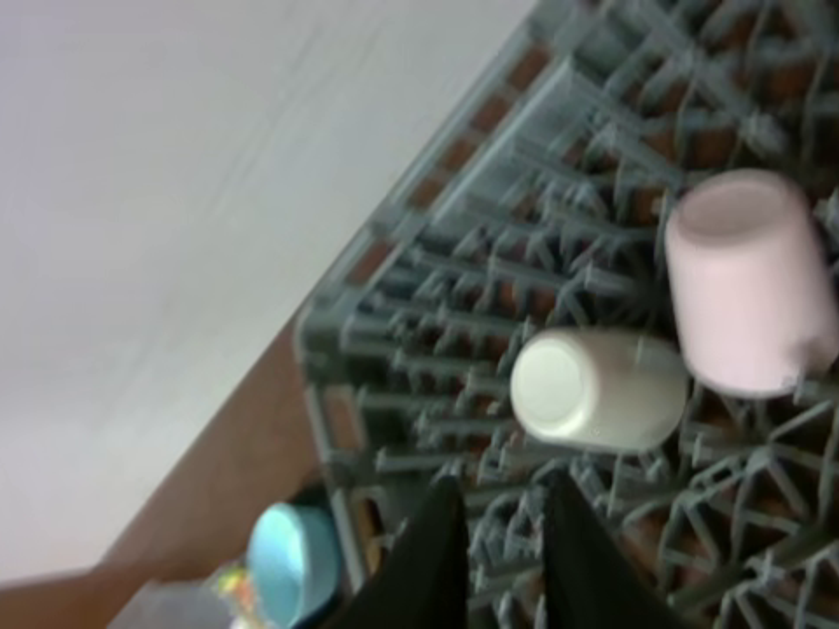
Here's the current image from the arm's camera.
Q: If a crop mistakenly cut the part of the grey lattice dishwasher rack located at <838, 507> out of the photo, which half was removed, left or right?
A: Right
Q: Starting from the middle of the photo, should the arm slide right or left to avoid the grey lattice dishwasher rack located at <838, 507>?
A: Left
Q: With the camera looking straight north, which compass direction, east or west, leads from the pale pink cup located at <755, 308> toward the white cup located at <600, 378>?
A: West
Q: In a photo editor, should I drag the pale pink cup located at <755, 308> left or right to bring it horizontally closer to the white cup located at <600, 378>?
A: Left
